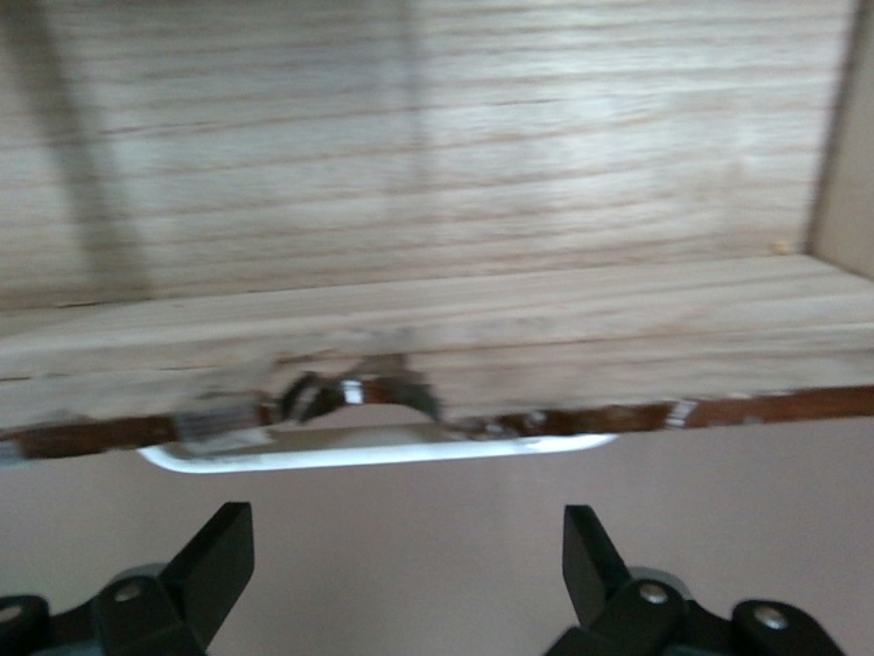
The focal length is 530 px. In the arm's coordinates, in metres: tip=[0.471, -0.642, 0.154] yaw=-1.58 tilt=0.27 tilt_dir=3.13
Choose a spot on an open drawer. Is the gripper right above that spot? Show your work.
Open drawer: pixel (410, 207)
Going straight down, the gripper lands at: (415, 444)
Offset right in the picture ≈ 0.002 m
Offset up in the picture ≈ 0.094 m
Picture right, in the arm's axes = (cos(yaw), sin(yaw)) = (cos(-1.58), sin(-1.58)) = (-0.009, -1.000)
Picture up, in the arm's axes = (-sin(yaw), cos(yaw)) = (1.000, -0.009)
Move = offset right × picture right + offset up × picture up = 0.002 × (-0.009, -1.000) + 0.094 × (1.000, -0.009) = (0.094, -0.003) m
Target = tip + move = (0.471, -0.642) + (0.094, -0.003) = (0.565, -0.645) m
Length of the move = √(0.094² + (-0.003)²) = 0.094 m
Lined up (within 0.02 m)? 0.094 ≥ 0.02, so no
